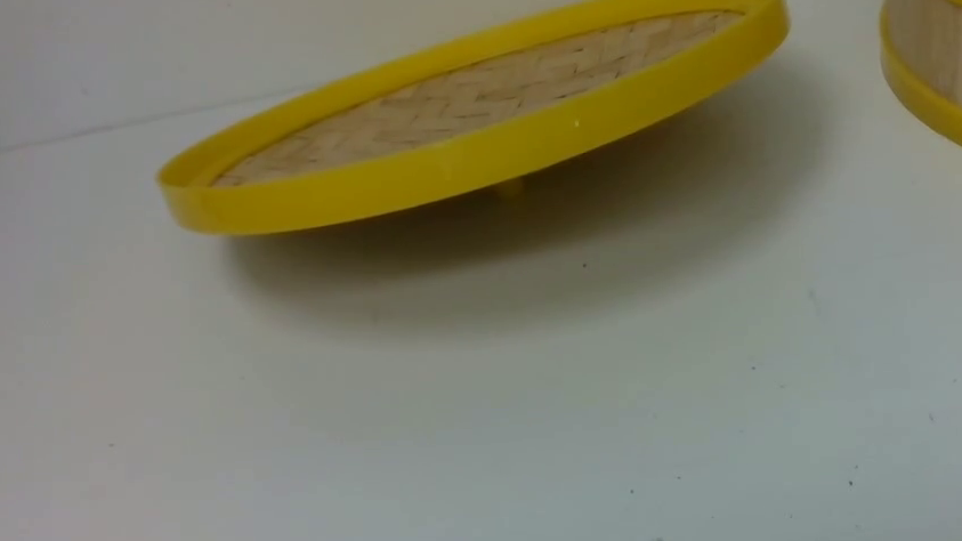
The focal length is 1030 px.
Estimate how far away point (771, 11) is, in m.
0.36
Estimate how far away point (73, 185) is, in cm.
52.0
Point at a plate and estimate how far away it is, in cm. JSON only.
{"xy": [445, 150], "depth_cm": 30.9}
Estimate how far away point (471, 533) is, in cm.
30.5
